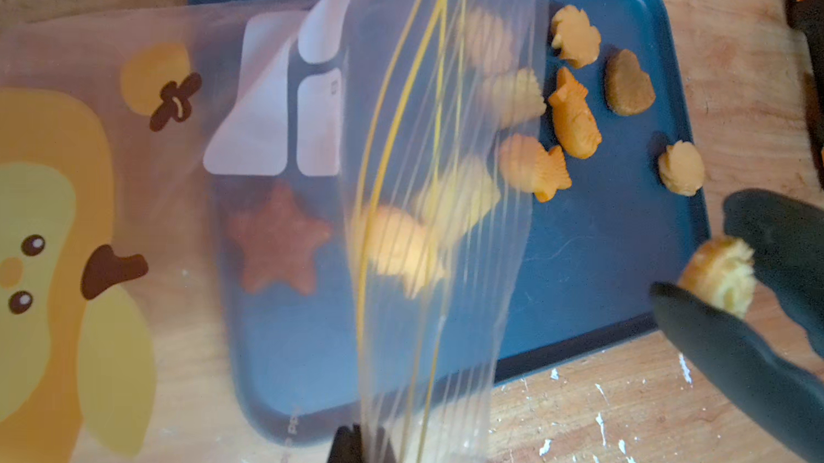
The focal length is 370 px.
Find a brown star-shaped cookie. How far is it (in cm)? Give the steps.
Position in the image: (278, 235)
Opposite edges: (251, 211), (314, 292)
Size in the image = sqrt((314 - 251)^2 + (292 - 211)^2) = 103 px
Physical size: about 5.2 cm
Distance from the camera = focal length * physical size / size in the image = 370 * 5.2 / 103 = 18.7 cm
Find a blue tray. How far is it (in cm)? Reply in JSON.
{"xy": [618, 233], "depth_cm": 28.2}
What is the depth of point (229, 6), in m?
0.199
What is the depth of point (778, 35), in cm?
41.6
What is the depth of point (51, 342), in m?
0.160
